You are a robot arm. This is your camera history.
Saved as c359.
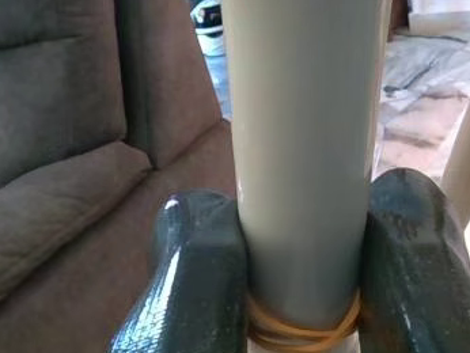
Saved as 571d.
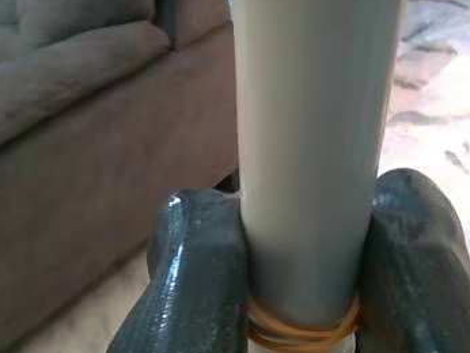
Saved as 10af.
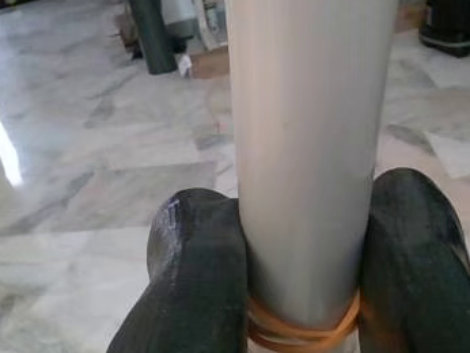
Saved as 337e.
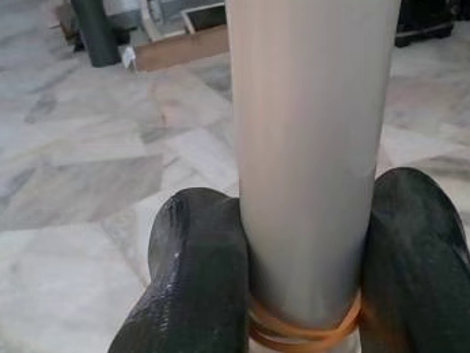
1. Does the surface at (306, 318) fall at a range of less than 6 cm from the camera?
Nope.
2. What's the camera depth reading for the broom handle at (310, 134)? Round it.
Approximately 7 cm.
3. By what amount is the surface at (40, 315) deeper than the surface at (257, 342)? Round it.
Approximately 104 cm.
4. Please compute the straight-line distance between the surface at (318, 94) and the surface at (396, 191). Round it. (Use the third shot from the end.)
Approximately 3 cm.
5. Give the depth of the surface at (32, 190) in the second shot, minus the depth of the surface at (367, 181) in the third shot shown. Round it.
86 cm.
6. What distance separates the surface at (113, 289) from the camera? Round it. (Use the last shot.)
Approximately 116 cm.
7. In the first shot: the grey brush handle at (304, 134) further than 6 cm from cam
Yep.
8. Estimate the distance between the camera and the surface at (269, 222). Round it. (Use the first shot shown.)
Approximately 8 cm.
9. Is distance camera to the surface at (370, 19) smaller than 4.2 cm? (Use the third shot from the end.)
Nope.
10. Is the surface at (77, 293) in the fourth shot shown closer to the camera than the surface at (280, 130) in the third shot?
Nope.
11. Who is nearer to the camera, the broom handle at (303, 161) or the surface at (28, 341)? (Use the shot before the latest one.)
The broom handle at (303, 161).
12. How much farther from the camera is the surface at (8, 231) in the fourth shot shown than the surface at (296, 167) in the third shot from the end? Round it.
131 cm.
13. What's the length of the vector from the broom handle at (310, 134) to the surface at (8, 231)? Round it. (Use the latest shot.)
Approximately 144 cm.
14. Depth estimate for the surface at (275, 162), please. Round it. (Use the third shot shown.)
Approximately 7 cm.
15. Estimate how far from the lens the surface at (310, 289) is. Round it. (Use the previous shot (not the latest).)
Approximately 8 cm.
